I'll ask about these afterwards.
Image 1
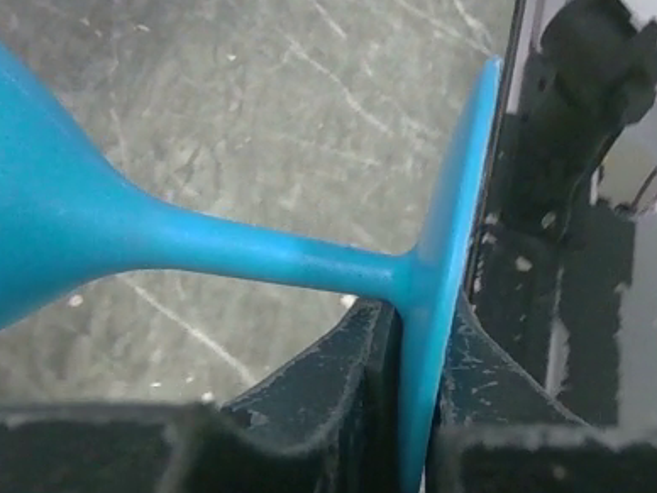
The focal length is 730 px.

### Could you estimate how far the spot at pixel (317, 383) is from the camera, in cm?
9.1 cm

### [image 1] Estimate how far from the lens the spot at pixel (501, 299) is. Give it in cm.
49.8 cm

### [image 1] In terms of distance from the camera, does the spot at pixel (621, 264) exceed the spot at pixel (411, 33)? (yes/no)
no

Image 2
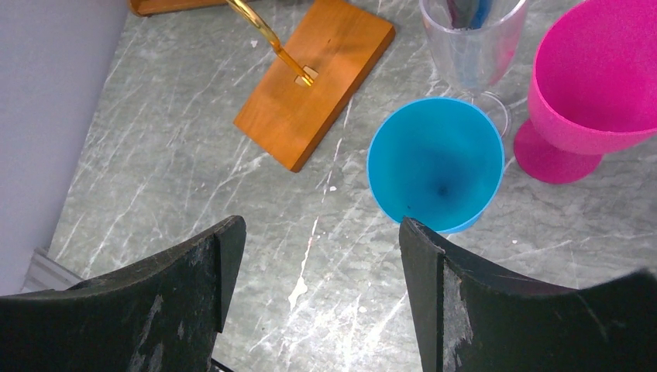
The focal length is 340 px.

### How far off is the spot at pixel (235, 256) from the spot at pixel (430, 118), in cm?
15.8 cm

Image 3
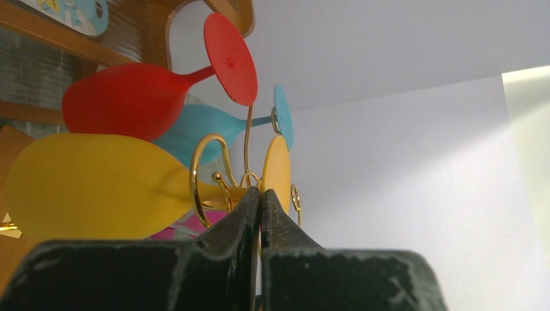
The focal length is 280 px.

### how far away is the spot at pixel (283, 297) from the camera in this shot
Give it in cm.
3.0 cm

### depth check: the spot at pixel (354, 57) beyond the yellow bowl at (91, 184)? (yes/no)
yes

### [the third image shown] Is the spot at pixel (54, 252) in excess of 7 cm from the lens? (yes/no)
no

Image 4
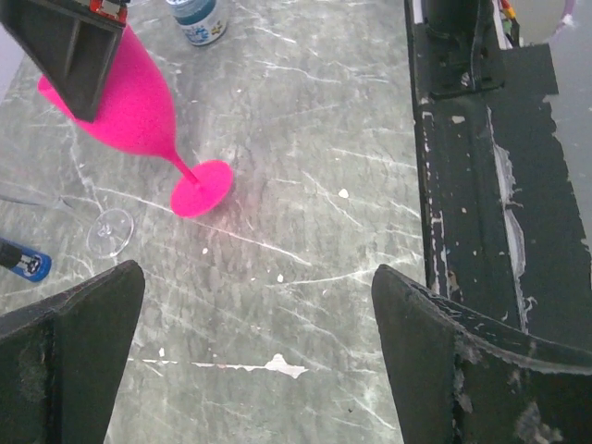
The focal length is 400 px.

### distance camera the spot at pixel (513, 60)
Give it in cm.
41.0 cm

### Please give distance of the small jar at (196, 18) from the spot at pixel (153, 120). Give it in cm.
30.8 cm

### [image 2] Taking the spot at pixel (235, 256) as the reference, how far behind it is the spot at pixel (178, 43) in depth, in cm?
41.8 cm

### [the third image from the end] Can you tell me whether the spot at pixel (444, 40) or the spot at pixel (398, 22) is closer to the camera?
the spot at pixel (444, 40)

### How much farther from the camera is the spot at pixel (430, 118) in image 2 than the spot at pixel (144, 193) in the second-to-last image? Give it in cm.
6.5 cm

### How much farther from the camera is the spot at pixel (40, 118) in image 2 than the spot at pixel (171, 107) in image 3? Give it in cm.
30.6 cm

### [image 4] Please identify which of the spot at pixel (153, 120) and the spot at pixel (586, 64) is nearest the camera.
the spot at pixel (153, 120)

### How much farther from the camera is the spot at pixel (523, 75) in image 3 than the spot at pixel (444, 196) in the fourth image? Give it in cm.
48.2 cm

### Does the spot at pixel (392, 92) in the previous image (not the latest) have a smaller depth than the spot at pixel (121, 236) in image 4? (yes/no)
no

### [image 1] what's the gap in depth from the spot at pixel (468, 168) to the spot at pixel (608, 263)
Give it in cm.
43.0 cm

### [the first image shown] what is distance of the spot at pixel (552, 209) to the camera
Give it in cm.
53.6 cm

